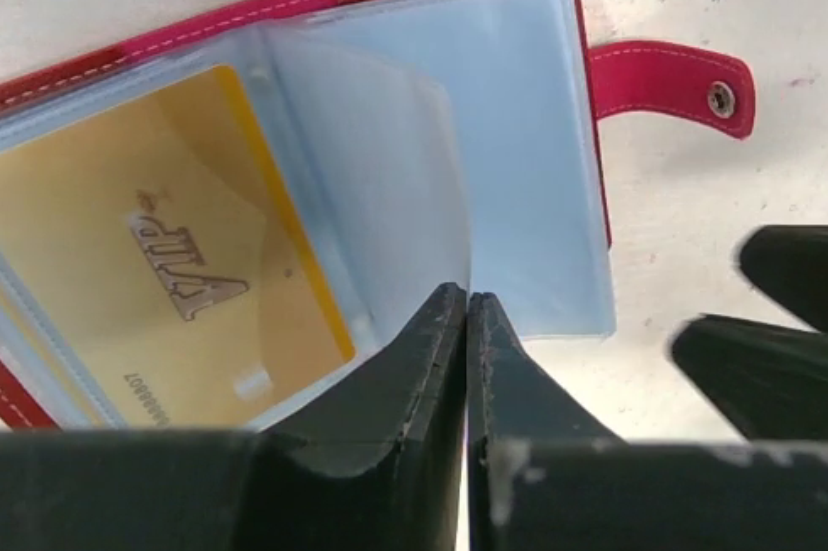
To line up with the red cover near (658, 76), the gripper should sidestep right.
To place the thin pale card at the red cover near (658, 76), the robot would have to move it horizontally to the right in the image.
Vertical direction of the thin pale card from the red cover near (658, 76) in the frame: down
